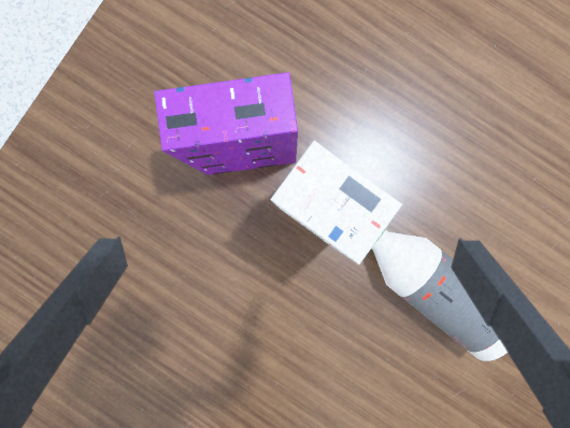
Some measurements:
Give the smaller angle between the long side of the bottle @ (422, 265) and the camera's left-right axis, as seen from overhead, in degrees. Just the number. 39
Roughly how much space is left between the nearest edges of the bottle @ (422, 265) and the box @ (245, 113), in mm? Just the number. 111
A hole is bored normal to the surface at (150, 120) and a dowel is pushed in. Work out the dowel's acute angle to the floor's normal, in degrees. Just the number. 0
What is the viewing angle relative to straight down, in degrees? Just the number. 1
